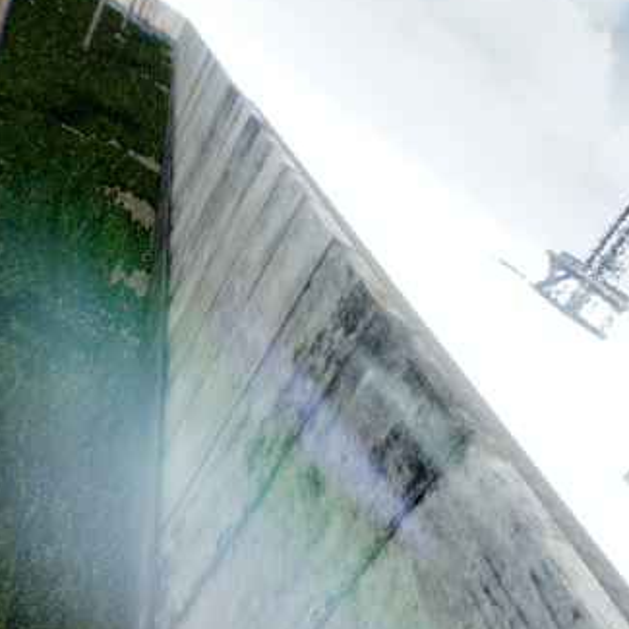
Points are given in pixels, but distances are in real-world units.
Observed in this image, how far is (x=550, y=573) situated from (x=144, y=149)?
73.4ft

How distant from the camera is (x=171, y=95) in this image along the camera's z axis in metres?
36.6

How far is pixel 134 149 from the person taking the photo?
73.7 feet

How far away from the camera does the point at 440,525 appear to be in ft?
6.92

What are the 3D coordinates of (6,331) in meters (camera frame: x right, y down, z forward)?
(-3.52, 0.29, 7.76)

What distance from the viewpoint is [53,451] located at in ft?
21.4

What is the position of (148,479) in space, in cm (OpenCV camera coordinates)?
(-164, 167, 620)

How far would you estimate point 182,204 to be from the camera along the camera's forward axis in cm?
1315

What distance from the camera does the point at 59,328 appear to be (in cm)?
881

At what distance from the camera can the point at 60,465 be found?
674 centimetres

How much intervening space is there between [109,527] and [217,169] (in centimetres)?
638

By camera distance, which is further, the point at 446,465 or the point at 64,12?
the point at 64,12

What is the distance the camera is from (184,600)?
4.02 metres

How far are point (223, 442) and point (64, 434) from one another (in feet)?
9.12

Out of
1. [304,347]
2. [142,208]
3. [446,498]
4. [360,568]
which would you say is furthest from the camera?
[142,208]

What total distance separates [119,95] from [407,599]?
29254 millimetres

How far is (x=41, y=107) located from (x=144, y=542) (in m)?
16.5

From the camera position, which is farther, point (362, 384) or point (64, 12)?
point (64, 12)

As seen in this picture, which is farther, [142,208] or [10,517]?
[142,208]

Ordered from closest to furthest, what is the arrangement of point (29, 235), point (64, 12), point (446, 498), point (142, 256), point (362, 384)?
point (446, 498)
point (362, 384)
point (29, 235)
point (142, 256)
point (64, 12)

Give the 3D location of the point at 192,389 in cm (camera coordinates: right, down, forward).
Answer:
(-118, 79, 626)

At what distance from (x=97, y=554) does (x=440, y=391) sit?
4.08 m

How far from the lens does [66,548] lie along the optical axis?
5.34 meters
